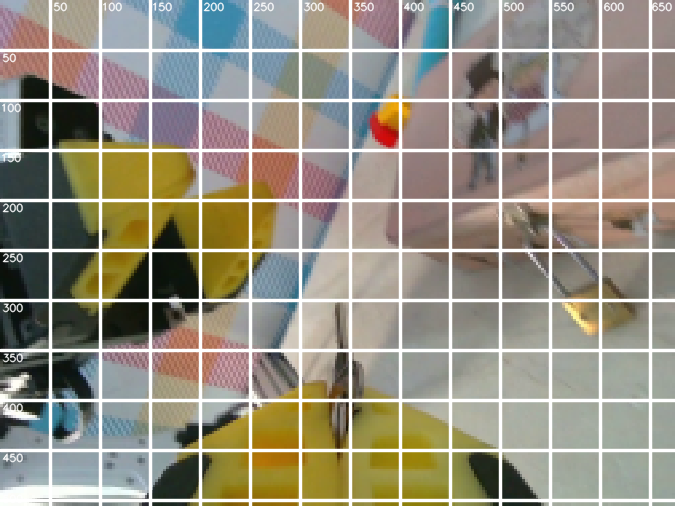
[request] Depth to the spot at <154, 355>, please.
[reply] Somewhere near 0.687 m.
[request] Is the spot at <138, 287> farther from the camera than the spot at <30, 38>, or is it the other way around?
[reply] The spot at <30, 38>, by depth.
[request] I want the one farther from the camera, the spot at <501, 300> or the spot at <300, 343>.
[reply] The spot at <300, 343> sits farther back.
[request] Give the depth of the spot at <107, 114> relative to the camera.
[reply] Its depth is about 0.616 m.
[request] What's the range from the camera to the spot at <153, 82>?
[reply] Somewhere near 0.634 m.
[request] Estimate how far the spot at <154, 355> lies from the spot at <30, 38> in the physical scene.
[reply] About 0.499 m.
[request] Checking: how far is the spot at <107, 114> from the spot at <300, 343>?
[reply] Roughly 0.450 m.
